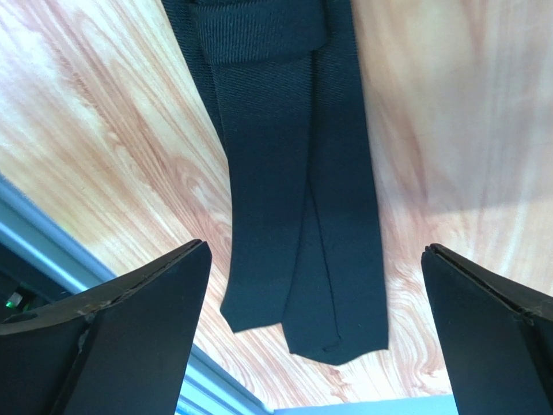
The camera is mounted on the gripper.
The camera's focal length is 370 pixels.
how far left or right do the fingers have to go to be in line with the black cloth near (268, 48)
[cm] 1.4 cm to the left
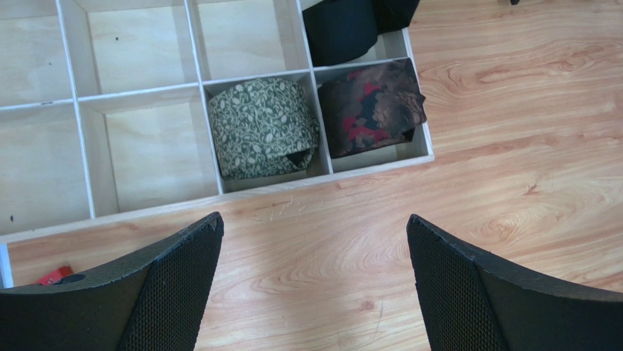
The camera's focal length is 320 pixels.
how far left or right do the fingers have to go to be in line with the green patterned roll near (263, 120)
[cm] 4.5 cm to the left
